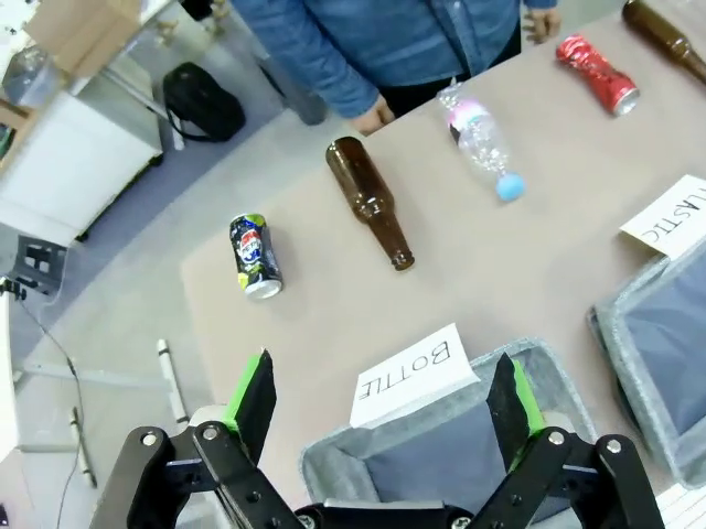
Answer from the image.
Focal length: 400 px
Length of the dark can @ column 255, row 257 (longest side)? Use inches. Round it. About 5 in.
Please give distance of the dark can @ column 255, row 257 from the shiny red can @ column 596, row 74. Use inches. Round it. About 20 in.
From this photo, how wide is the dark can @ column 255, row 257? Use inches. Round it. About 2 in.
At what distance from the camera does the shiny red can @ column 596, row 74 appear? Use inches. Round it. About 16 in.
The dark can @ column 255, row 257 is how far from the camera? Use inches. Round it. About 21 in.
